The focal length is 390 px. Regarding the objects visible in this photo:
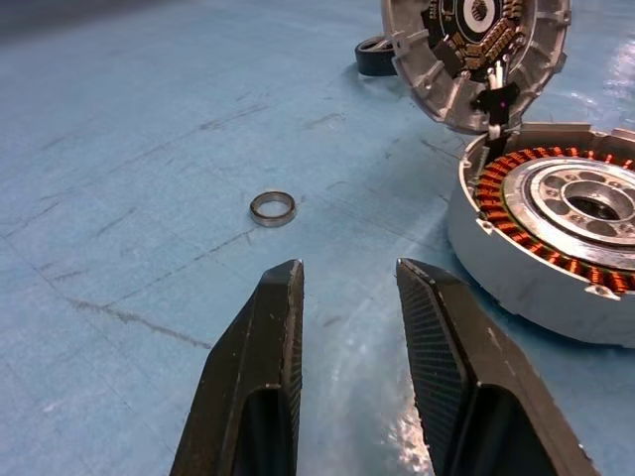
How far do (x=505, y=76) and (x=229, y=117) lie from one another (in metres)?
0.151

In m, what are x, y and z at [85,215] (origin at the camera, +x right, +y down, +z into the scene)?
(-0.104, -0.012, 0.172)

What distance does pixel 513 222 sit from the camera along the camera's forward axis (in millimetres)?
129

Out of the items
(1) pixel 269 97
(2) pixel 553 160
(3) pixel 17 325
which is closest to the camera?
(3) pixel 17 325

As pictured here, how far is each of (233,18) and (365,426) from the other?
1.347 feet

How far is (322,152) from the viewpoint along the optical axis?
206mm

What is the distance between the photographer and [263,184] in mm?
186

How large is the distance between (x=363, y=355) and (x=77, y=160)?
0.182 m

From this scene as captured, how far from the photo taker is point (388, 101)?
24.8 cm

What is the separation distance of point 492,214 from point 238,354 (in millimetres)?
102

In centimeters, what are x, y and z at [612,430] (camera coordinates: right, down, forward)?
(8.0, 5.1, 10.6)

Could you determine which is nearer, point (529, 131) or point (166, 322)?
point (166, 322)

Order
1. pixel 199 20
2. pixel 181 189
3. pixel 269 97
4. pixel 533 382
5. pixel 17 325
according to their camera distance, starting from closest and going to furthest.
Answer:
pixel 533 382 < pixel 17 325 < pixel 181 189 < pixel 269 97 < pixel 199 20

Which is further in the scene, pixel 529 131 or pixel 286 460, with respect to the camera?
pixel 529 131

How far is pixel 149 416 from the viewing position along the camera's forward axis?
0.110m

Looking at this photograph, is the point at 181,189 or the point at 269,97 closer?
the point at 181,189

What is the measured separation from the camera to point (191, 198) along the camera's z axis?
0.589 feet

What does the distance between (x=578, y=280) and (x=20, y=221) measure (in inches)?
8.39

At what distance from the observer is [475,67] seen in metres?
0.152

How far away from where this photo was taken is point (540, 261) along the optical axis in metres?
0.107

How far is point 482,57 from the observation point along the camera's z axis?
0.153m

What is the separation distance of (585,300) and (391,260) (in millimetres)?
65

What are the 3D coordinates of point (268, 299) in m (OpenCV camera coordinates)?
(-0.010, 0.011, 0.078)
